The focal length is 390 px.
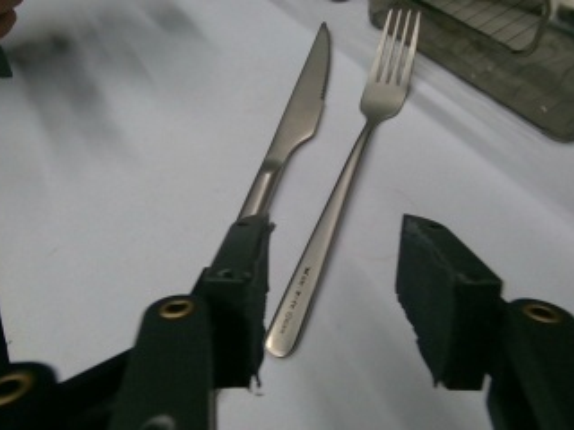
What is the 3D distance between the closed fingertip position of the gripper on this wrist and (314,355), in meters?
0.061

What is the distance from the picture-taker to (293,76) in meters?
0.240

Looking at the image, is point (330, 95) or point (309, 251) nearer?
point (309, 251)

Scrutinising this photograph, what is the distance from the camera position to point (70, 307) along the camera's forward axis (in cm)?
18.1

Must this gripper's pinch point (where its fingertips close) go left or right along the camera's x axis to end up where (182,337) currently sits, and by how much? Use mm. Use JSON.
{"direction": "left", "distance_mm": 28}

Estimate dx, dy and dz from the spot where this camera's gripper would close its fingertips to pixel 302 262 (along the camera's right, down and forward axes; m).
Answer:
(-0.005, 0.014, 0.058)

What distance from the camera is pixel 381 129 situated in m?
0.204

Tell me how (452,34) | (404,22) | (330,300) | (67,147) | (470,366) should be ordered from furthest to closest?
(67,147) → (404,22) → (452,34) → (330,300) → (470,366)

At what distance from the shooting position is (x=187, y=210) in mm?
199

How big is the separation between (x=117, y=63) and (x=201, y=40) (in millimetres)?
63

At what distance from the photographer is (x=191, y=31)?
286mm

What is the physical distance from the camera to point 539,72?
0.170m

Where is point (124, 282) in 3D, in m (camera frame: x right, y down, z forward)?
(-0.075, 0.031, 0.183)

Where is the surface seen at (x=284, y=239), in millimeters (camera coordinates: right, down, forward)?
(-1, 11, 180)

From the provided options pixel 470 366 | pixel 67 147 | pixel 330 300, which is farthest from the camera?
pixel 67 147

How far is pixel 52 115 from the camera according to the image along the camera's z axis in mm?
262

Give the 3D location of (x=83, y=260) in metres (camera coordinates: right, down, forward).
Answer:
(-0.100, 0.023, 0.194)

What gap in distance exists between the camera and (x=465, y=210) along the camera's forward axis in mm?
171

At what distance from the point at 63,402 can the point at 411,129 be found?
0.612 ft

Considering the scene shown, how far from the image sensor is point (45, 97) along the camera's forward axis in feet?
0.901

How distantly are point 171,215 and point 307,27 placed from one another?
160 mm

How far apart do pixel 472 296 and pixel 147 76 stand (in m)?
0.259

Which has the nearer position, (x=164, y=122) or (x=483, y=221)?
(x=483, y=221)

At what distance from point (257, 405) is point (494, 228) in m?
0.121

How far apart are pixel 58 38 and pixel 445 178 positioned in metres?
0.316

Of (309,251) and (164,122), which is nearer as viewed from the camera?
(309,251)

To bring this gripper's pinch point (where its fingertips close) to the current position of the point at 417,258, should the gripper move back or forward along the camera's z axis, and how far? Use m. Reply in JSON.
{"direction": "back", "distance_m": 0.023}
